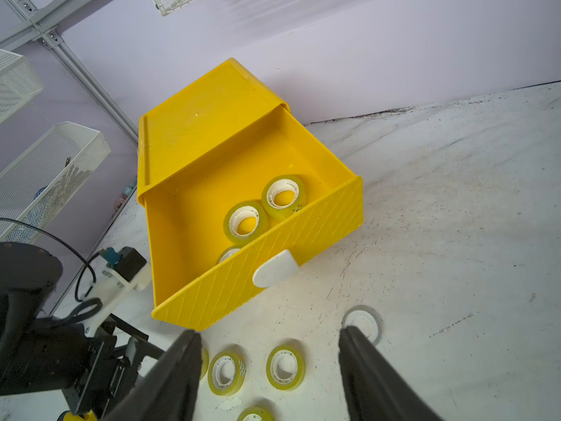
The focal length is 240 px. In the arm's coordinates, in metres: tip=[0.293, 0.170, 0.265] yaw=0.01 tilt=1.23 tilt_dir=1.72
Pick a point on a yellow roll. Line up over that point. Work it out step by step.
Yellow roll: pixel (284, 379)
Where the gripper would land: (349, 402)
Error right in the picture ≈ -0.075 m
Error up in the picture ≈ 0.023 m
Picture right, in the arm's axes = (cos(yaw), sin(yaw)) = (cos(0.01), sin(0.01)) = (1.000, 0.010)
Picture up, in the arm's axes = (-sin(yaw), cos(yaw)) = (-0.010, 1.000)
Move = error right · picture right + error up · picture up = -0.075 · (1.000, 0.010) + 0.023 · (-0.010, 1.000) = (-0.075, 0.022) m
New position = tip + move = (0.293, 0.170) + (-0.075, 0.022) = (0.218, 0.192) m
Distance to move = √((-0.075)² + 0.022²) = 0.078 m
Lined up to begin with (within 0.02 m)? 0.078 ≥ 0.02, so no
